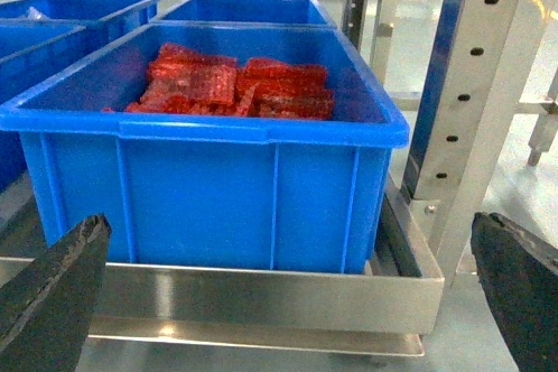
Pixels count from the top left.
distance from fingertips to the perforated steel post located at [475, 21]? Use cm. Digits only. 40.4
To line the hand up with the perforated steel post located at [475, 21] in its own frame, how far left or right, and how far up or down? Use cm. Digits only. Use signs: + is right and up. [20.3, -5.1]
